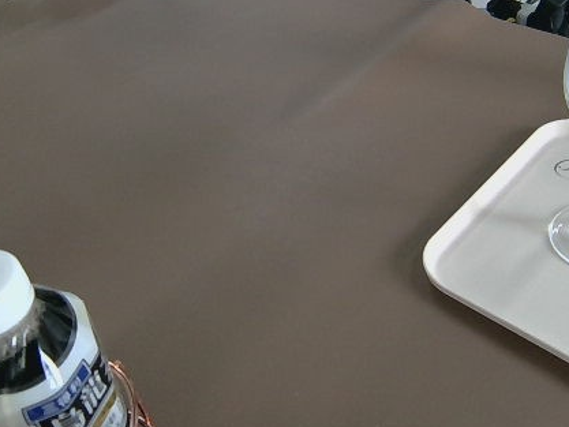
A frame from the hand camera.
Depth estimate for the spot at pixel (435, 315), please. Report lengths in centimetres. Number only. 44
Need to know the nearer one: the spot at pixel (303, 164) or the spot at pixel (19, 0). spot at pixel (303, 164)
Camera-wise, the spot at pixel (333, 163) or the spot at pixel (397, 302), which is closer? spot at pixel (397, 302)
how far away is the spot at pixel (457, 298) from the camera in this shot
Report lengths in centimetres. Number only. 44
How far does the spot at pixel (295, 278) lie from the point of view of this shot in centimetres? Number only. 49
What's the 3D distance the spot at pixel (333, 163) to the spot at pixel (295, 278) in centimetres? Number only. 14
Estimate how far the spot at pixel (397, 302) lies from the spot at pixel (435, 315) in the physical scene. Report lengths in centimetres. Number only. 3
